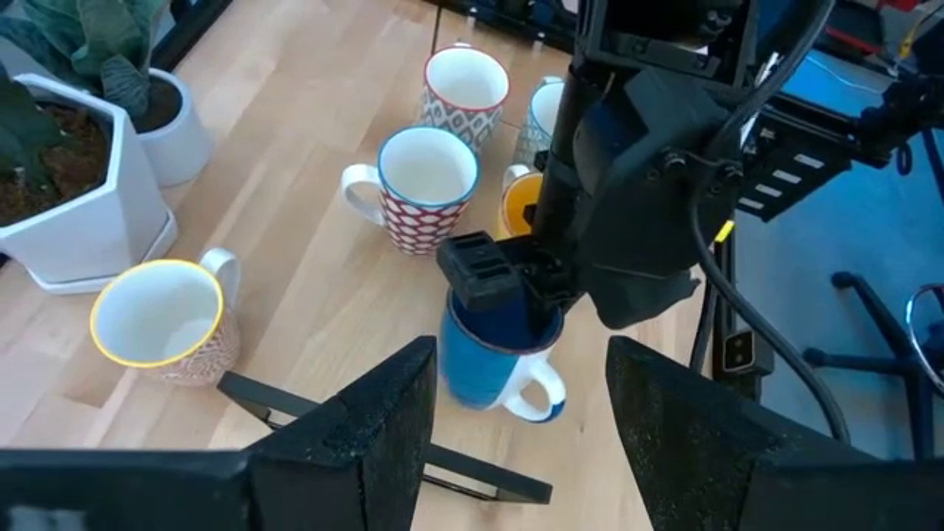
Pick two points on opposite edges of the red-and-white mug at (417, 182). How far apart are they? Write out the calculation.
Physical span ≈ 8.6 cm
Edge pixels: (380, 149), (457, 218)
Span in pixels = √((457 - 380)² + (218 - 149)²) = 103 px
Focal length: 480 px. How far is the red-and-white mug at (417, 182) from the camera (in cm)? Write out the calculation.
Distance from the camera = focal length × physical span / span in pixels = 480 × 8.6 / 103 = 40.1 cm
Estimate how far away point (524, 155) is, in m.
0.49
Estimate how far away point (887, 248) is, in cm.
202.0
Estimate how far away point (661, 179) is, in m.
0.19
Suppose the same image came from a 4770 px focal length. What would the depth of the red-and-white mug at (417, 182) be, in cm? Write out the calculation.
Distance from the camera = focal length × physical span / span in pixels = 4770 × 8.6 / 103 = 398.3 cm
